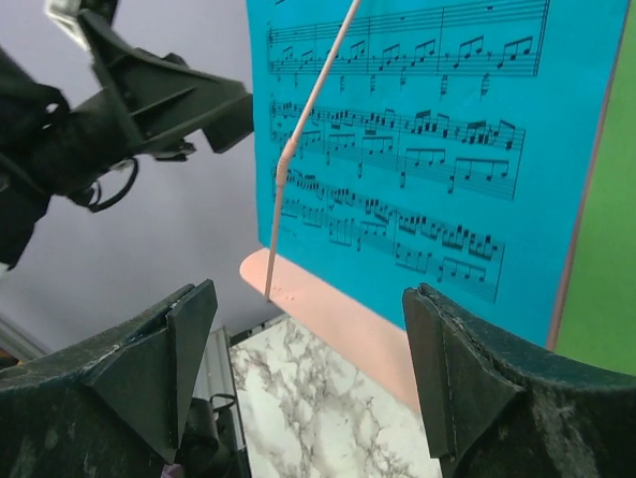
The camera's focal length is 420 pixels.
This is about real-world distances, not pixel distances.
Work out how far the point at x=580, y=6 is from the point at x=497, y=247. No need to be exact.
That's roughly 8 cm.

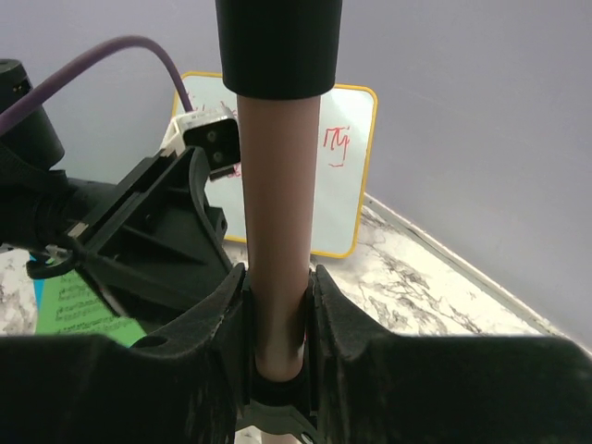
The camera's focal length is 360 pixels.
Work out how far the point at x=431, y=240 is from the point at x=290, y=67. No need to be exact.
That's roughly 66 cm.

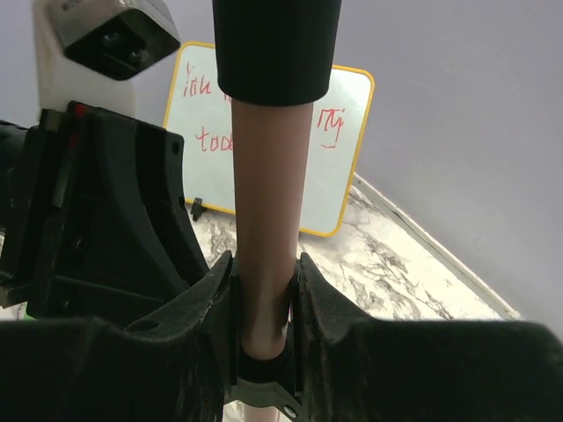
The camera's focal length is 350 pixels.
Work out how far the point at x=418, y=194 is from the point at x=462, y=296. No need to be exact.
That's roughly 20 cm.

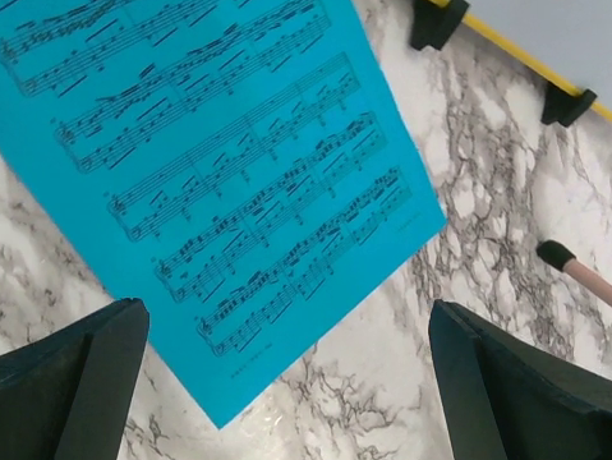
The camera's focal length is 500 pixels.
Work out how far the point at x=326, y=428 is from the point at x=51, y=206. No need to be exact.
That's roughly 21 cm.

